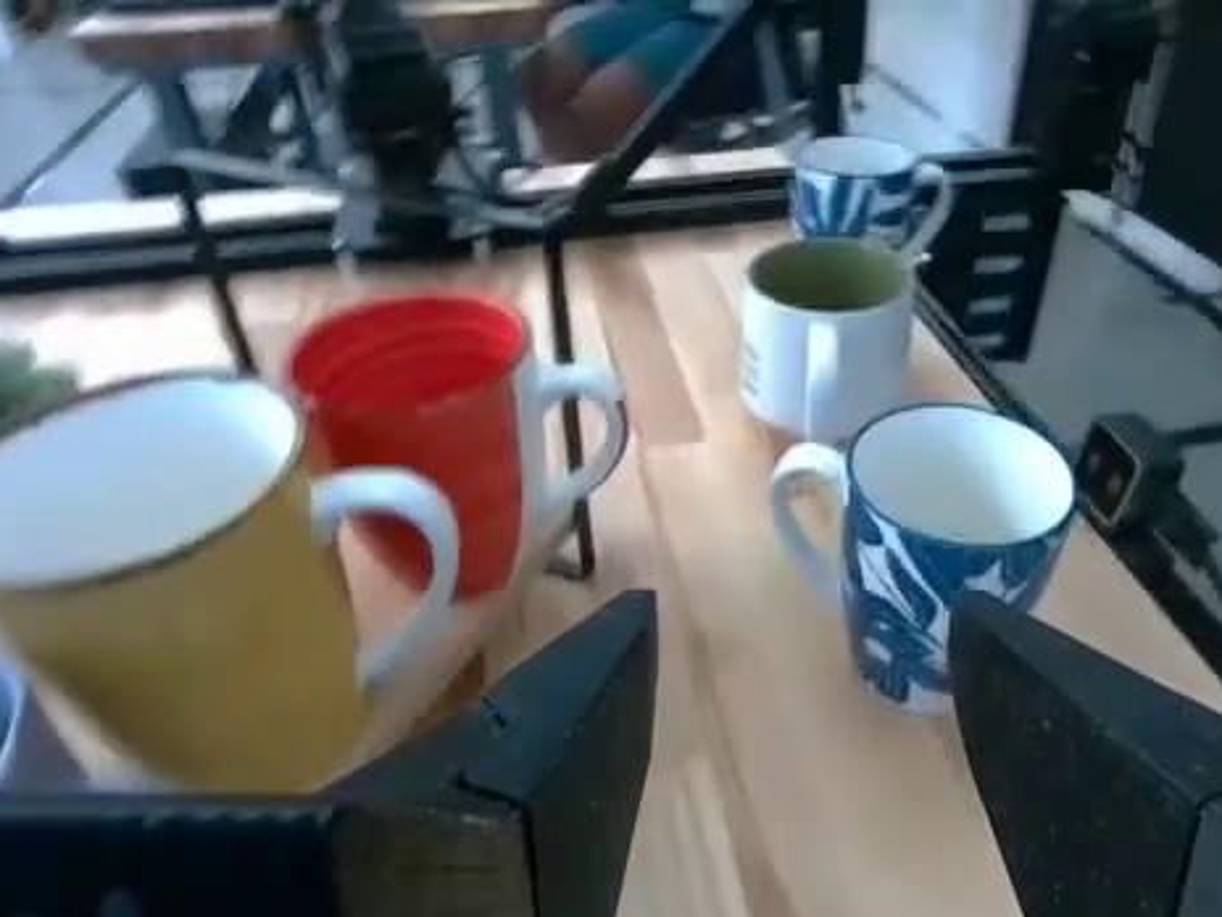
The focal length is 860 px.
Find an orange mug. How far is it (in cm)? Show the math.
Pixel: (420, 378)
Endpoints: (358, 307), (565, 514)
Span in pixels = √((565 − 358)² + (514 − 307)²) = 293 px
Actual span ≈ 11.3 cm
Depth = focal length × actual span / span in pixels = 860 × 11.3 / 293 = 33.2 cm
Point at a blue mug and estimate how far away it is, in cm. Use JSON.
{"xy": [857, 175], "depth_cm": 55.3}
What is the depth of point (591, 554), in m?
0.419
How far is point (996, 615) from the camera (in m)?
0.097
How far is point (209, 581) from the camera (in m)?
0.216
